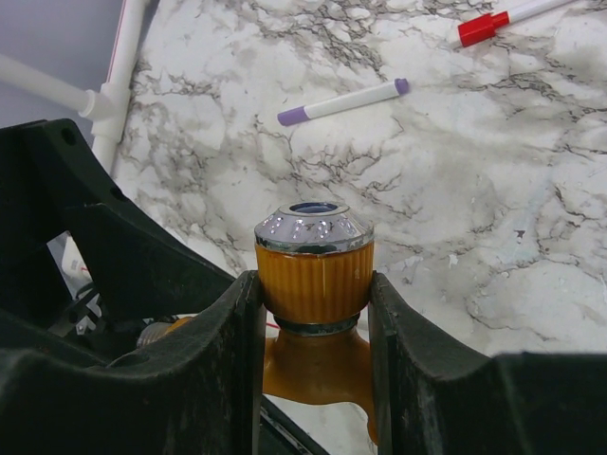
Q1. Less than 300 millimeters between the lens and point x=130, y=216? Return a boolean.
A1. True

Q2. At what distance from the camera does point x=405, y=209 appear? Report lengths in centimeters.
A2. 30.4

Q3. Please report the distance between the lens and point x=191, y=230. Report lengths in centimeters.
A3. 43.8

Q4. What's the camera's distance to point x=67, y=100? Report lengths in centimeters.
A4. 48.4

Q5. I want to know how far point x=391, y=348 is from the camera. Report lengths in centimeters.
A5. 8.2

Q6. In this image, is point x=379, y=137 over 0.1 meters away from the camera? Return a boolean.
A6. True

